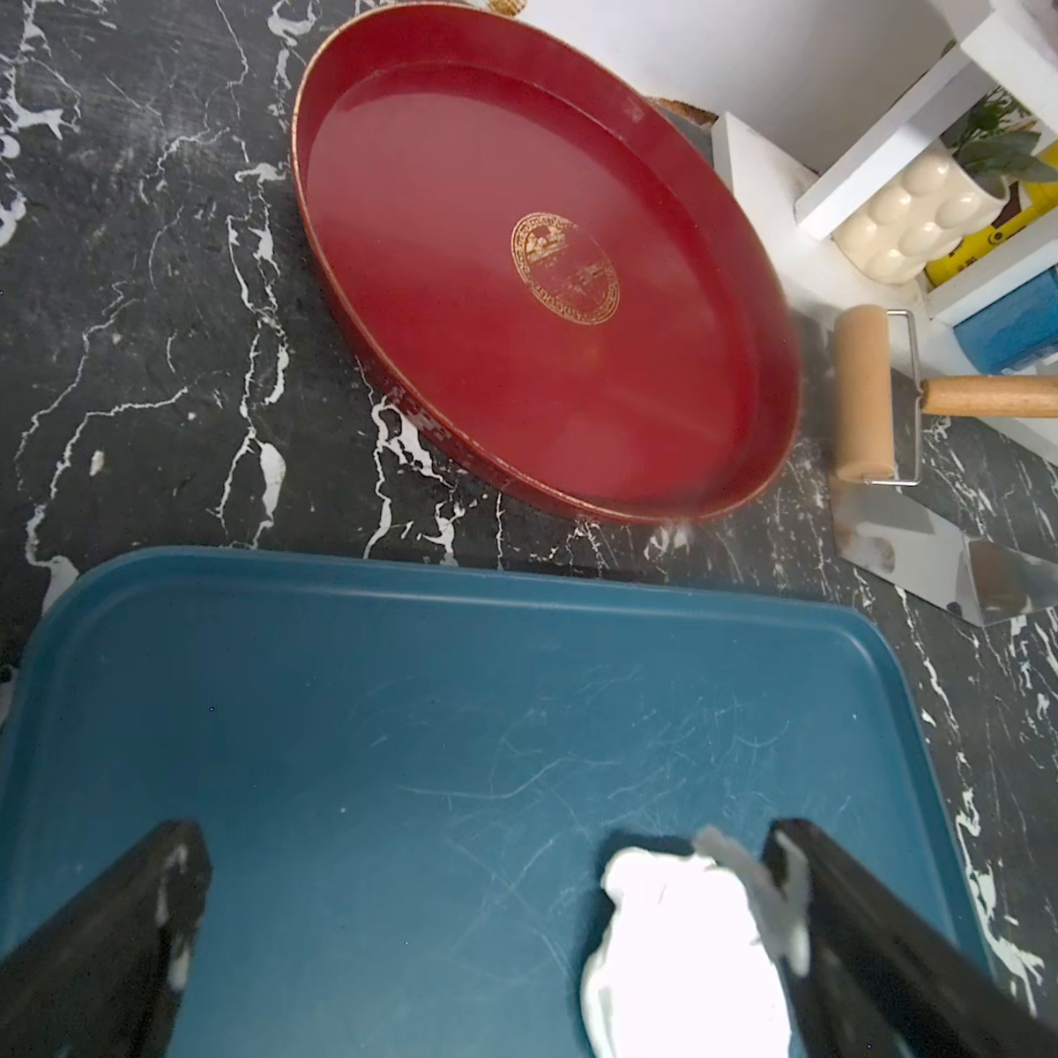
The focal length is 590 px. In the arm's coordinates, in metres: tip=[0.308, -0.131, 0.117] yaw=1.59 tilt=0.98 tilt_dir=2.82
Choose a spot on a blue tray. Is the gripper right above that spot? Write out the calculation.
Blue tray: at (415, 736)
Where the gripper would land: (336, 831)
Offset right in the image ≈ 0.025 m
Offset up in the image ≈ 0.028 m
Image right, in the arm's axes = (cos(yaw), sin(yaw)) = (cos(1.59), sin(1.59)) = (-0.019, 1.000)
Image up, in the arm's axes = (-sin(yaw), cos(yaw)) = (-1.000, -0.019)
Move = offset right × image right + offset up × image up = 0.025 × (-0.019, 1.000) + 0.028 × (-1.000, -0.019) = (-0.028, 0.024) m
New position = tip + move = (0.308, -0.131) + (-0.028, 0.024) = (0.280, -0.107) m
Distance to move = √((-0.028)² + 0.024²) = 0.037 m
Lined up (within 0.02 m)? 0.037 ≥ 0.02, so no
